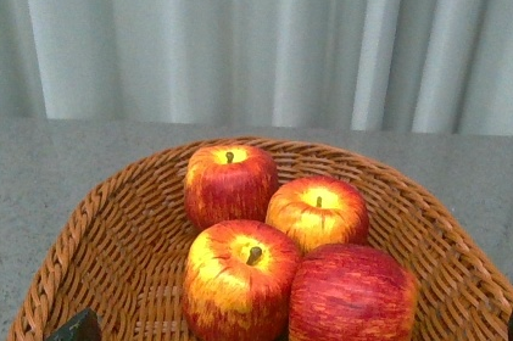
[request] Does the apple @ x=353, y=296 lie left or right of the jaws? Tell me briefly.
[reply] Right, no doubt.
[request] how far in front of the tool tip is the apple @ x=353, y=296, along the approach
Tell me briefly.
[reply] Around 9.7 cm forward.
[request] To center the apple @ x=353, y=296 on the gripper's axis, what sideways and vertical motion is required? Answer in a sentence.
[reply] It's 3.7 cm right and 8.0 cm down in the gripper's frame.
